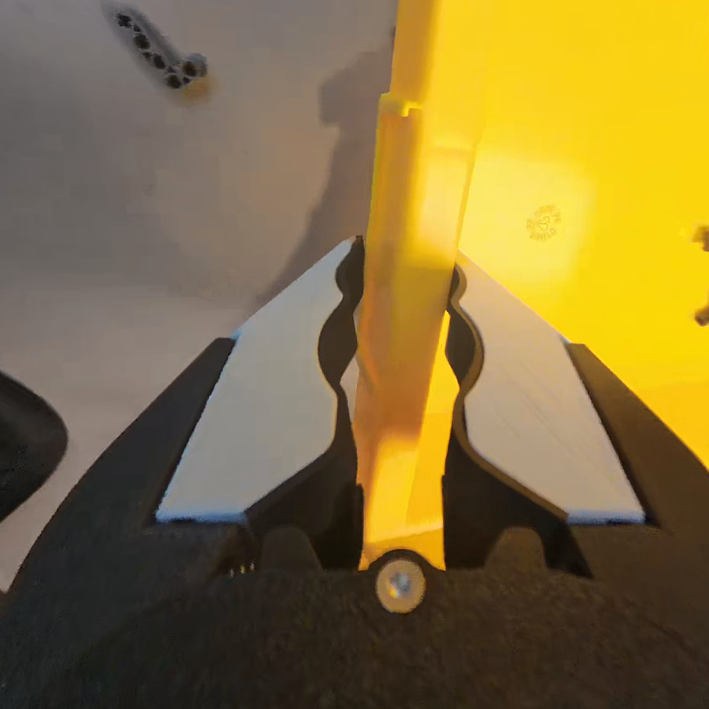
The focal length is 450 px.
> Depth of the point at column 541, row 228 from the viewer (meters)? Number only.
0.17
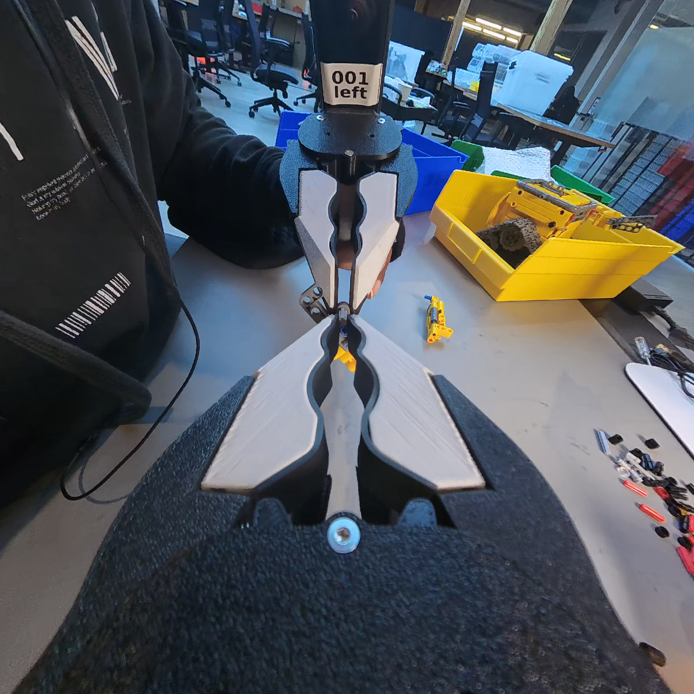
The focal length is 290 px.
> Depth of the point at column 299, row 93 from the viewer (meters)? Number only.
4.27
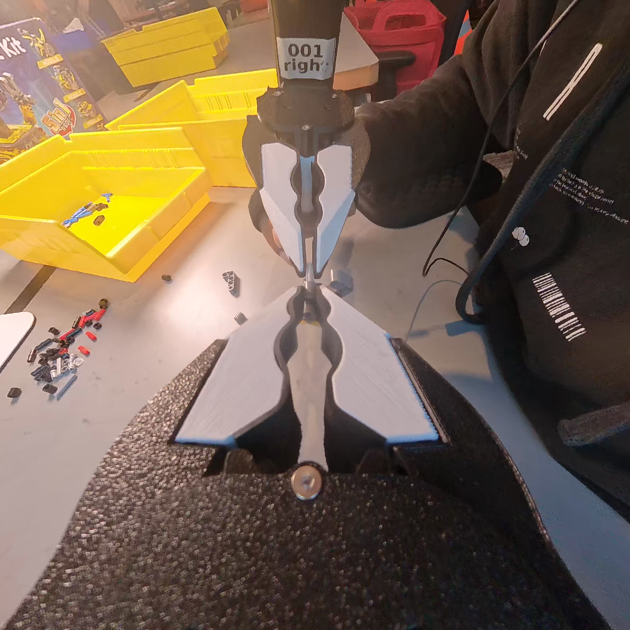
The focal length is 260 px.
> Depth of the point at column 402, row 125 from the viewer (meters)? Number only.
0.28
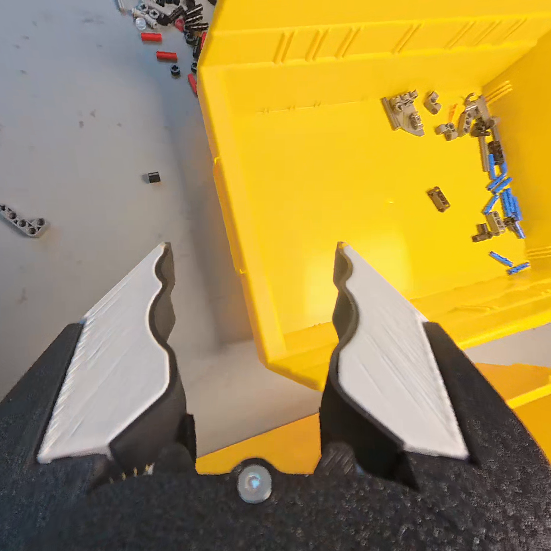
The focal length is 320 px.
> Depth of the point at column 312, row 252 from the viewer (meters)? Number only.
0.27
